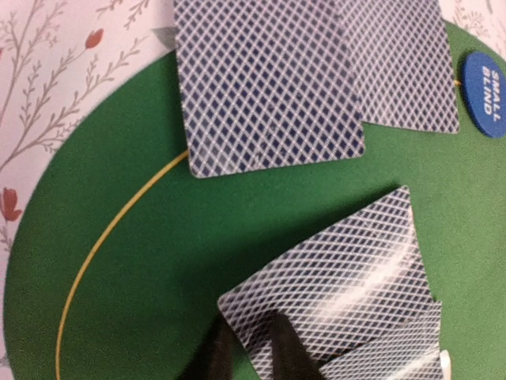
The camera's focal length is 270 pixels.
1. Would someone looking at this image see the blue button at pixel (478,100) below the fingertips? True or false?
False
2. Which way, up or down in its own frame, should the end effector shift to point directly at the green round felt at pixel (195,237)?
Up
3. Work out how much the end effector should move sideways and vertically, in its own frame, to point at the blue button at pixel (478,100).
Right by 0.115 m and up by 0.084 m
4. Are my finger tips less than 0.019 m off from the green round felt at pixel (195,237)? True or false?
False
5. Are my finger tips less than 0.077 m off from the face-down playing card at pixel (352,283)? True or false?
True
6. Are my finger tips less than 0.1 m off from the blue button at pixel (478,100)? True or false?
False
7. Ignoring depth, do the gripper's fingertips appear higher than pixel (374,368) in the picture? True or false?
True
